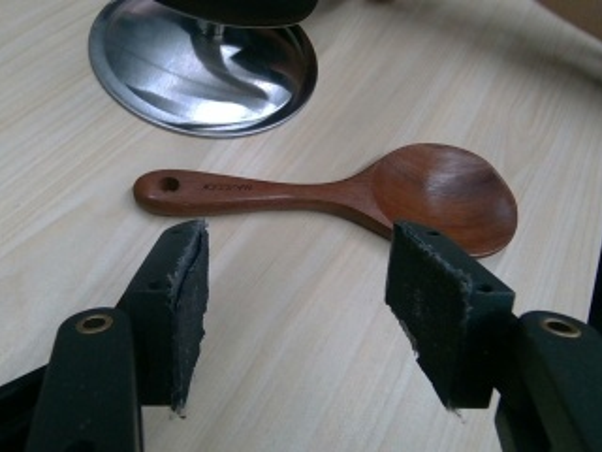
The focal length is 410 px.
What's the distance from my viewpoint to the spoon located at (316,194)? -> 21.7 centimetres.
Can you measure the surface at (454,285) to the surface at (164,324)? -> Roughly 5.3 centimetres.
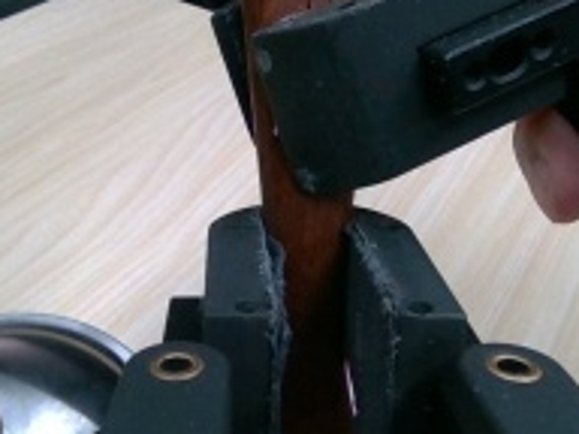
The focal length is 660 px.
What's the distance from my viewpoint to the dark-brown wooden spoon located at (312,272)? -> 9.2 centimetres.
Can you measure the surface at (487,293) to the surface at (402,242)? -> Roughly 28.5 centimetres.
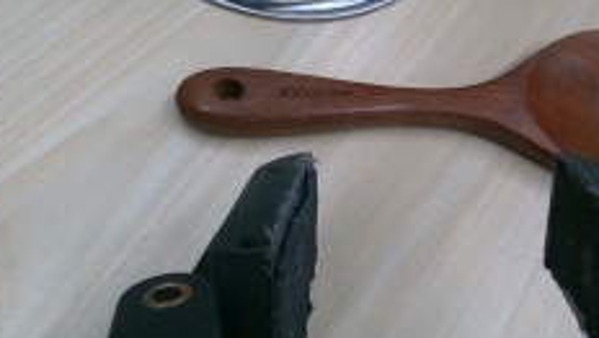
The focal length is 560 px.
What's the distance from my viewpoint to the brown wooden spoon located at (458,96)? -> 19.8 centimetres.
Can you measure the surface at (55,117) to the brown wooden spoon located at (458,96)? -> Roughly 13.8 centimetres.
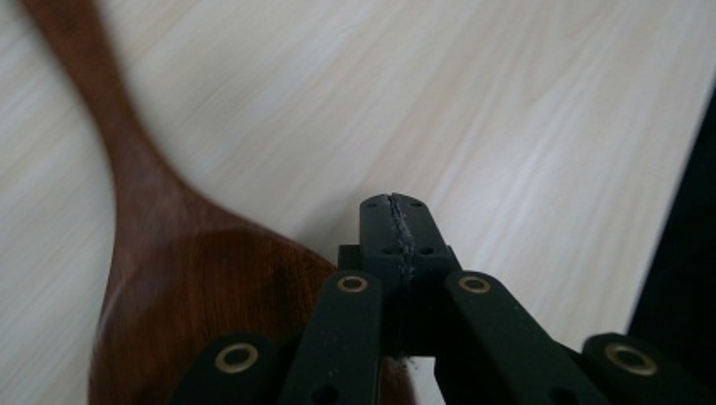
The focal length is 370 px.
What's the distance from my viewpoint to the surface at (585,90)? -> 14.6 centimetres.
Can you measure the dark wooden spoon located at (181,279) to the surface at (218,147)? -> Roughly 4.7 centimetres.
